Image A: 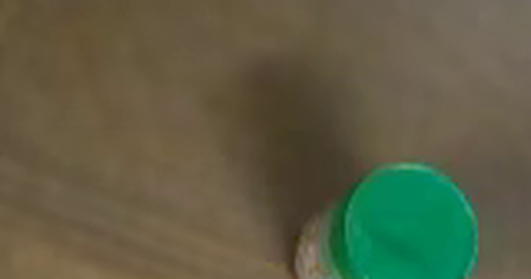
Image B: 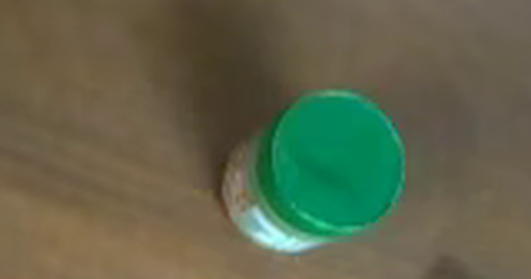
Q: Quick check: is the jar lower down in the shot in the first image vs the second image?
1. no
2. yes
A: 2.
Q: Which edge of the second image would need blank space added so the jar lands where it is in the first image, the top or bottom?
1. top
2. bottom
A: 1.
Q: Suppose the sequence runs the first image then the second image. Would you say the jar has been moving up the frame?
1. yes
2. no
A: 1.
